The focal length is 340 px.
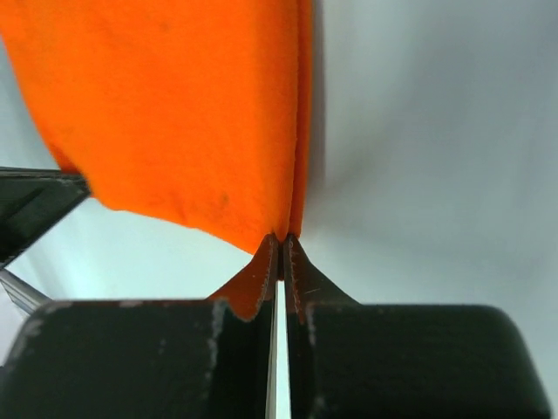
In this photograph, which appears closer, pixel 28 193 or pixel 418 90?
pixel 418 90

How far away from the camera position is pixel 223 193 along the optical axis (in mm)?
159

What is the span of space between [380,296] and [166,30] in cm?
14.3

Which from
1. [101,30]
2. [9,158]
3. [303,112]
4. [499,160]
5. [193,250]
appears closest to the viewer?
[499,160]

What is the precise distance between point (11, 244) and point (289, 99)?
22.1 cm

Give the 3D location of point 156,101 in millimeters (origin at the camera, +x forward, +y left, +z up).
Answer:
(161, 60, 52)

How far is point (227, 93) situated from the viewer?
0.13m

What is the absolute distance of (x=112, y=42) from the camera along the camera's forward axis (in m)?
0.16

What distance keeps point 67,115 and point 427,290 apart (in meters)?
0.23

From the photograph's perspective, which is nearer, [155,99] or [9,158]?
[155,99]

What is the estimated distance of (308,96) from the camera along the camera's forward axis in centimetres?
12.1

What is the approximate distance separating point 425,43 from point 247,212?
0.09 m

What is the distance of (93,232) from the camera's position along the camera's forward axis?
0.29 m

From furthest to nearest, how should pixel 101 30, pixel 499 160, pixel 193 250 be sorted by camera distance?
pixel 193 250, pixel 101 30, pixel 499 160

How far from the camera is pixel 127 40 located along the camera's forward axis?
0.505 ft

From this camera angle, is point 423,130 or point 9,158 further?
point 9,158

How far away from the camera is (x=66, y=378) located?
3.1 centimetres

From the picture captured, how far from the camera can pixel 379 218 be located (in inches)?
5.22

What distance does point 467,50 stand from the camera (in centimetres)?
9.5

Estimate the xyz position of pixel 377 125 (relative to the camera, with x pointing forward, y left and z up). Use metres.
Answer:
(0.118, -0.033, 0.030)

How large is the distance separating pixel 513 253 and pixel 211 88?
125mm

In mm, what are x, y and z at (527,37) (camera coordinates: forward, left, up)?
(87, -63, 45)

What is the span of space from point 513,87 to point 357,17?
5.1 cm
